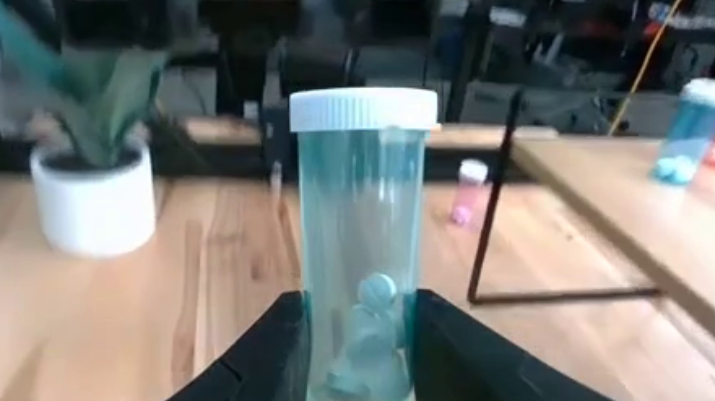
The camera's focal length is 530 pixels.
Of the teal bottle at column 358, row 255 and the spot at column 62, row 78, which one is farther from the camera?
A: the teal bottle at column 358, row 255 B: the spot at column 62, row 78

B

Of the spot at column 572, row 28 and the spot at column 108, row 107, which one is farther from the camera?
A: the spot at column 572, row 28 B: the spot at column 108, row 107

A

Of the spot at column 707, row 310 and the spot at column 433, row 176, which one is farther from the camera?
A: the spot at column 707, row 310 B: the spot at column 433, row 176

B

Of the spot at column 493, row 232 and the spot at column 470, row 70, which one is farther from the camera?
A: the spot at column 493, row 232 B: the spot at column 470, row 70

B

